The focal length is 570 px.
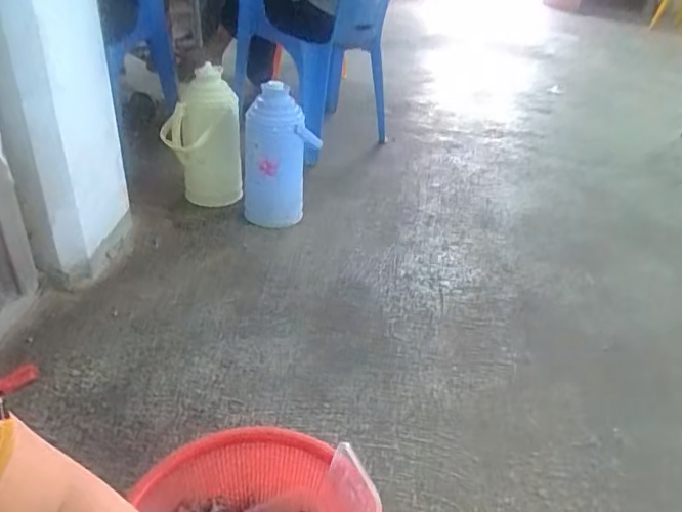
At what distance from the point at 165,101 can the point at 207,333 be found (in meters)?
1.211

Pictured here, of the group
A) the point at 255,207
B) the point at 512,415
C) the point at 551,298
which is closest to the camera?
the point at 512,415

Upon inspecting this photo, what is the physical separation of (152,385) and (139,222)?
0.580 metres

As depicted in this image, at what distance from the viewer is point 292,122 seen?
1445 millimetres

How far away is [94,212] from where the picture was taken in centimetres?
130.2

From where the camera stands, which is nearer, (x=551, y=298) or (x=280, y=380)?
(x=280, y=380)

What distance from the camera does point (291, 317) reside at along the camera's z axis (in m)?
1.253

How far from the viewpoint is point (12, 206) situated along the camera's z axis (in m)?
1.113

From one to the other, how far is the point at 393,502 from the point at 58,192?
2.952ft

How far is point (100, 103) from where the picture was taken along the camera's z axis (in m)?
1.245

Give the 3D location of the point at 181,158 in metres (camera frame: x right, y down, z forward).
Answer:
(-0.447, -0.275, 1.596)

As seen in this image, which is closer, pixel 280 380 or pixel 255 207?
pixel 280 380

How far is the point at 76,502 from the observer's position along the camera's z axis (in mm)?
324

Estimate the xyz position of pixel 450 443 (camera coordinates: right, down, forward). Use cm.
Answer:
(19.1, 32.9, 99.6)

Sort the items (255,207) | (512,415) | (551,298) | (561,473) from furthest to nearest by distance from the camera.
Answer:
(255,207) > (551,298) > (512,415) > (561,473)

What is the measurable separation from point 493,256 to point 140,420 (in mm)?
973

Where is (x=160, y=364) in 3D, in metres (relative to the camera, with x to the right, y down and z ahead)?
(-0.352, 0.210, 1.107)

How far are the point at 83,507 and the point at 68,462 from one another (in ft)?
0.107

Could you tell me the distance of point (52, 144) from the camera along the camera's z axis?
1.143 meters

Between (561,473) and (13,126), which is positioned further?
(13,126)

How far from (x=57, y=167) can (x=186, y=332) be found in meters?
0.430

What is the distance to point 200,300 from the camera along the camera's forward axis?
1.265 m

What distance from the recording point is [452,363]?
3.790ft
